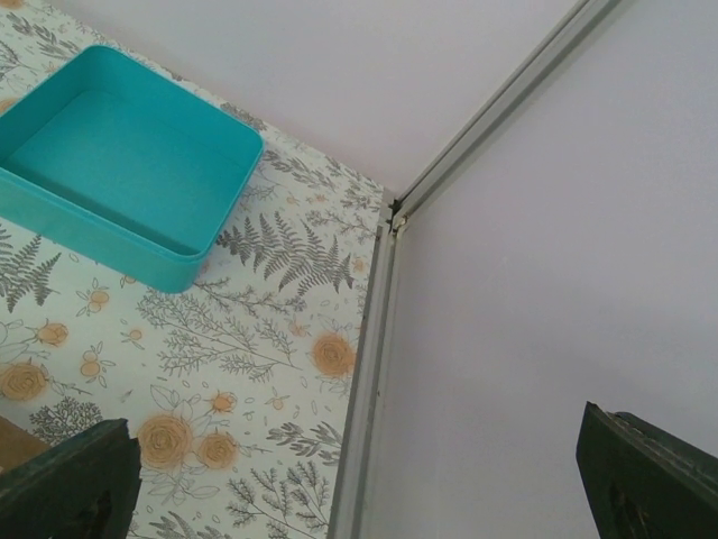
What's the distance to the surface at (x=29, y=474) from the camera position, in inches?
Approx. 2.7 in
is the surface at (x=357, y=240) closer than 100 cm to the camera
Yep
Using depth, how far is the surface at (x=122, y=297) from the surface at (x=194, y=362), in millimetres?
Approx. 81 mm
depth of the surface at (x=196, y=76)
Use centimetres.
Approx. 57.7 cm
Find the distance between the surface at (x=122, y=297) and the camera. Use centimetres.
Approx. 40.1 cm
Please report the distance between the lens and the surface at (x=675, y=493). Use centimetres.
Approx. 6.9 cm
